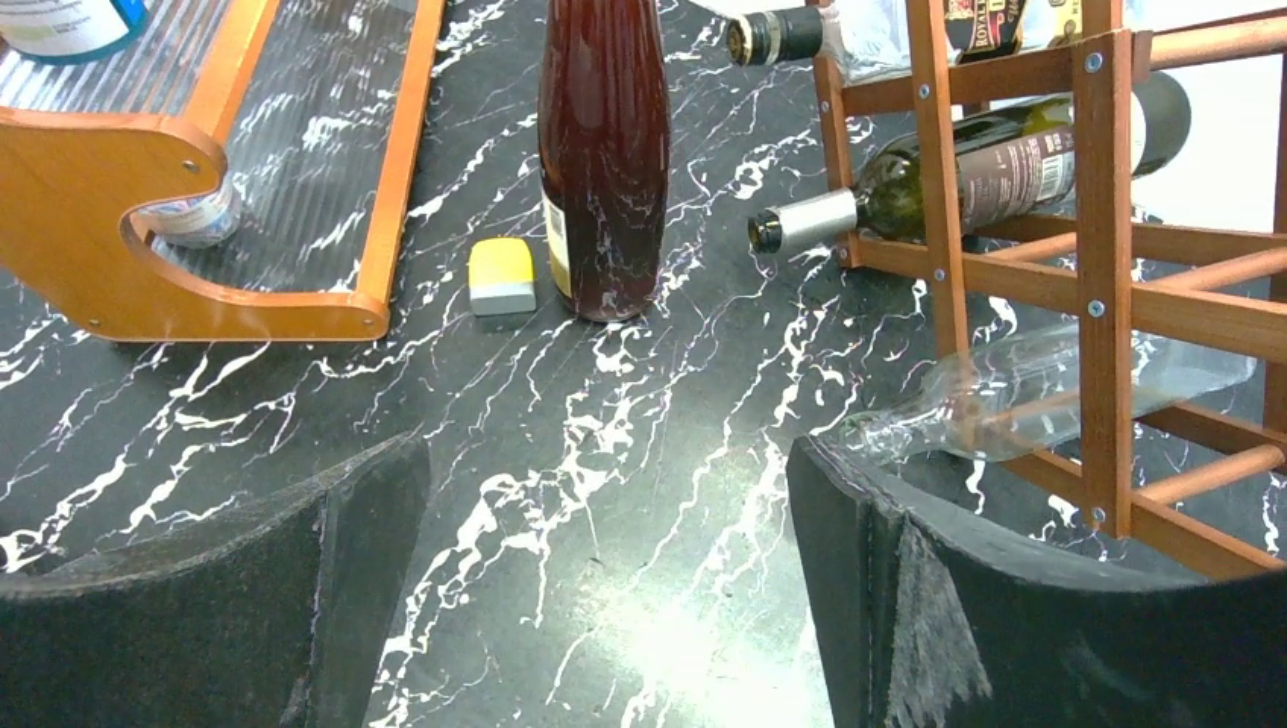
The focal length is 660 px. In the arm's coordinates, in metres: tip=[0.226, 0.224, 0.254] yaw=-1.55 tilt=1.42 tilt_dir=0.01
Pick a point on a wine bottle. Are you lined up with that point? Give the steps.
Wine bottle: pixel (994, 408)
Going straight down, the gripper lands at: (603, 637)
Error right in the picture: about 0.204 m
Error up in the picture: about 0.097 m
Picture right, in the arm's axes = (cos(yaw), sin(yaw)) = (cos(-1.55), sin(-1.55)) = (0.021, -1.000)
Picture up, in the arm's axes = (-sin(yaw), cos(yaw)) = (1.000, 0.021)
Move = error right * picture right + error up * picture up = 0.204 * (0.021, -1.000) + 0.097 * (1.000, 0.021) = (0.101, -0.202) m
New position = tip + move = (0.226, 0.224) + (0.101, -0.202) = (0.327, 0.022) m
Distance to move = sqrt(0.101^2 + (-0.202)^2) = 0.226 m
Lined up (within 0.02 m)? 0.226 >= 0.02, so no
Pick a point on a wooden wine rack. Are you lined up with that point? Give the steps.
Wooden wine rack: pixel (1172, 307)
Going straight down, the gripper lands at: (603, 637)
Error right in the picture: about 0.232 m
Error up in the picture: about 0.096 m
Picture right, in the arm's axes = (cos(yaw), sin(yaw)) = (cos(-1.55), sin(-1.55)) = (0.021, -1.000)
Picture up, in the arm's axes = (-sin(yaw), cos(yaw)) = (1.000, 0.021)
Move = error right * picture right + error up * picture up = 0.232 * (0.021, -1.000) + 0.096 * (1.000, 0.021) = (0.101, -0.230) m
New position = tip + move = (0.226, 0.224) + (0.101, -0.230) = (0.327, -0.006) m
Distance to move = sqrt(0.101^2 + (-0.230)^2) = 0.251 m
Lined up (within 0.02 m)? 0.251 >= 0.02, so no
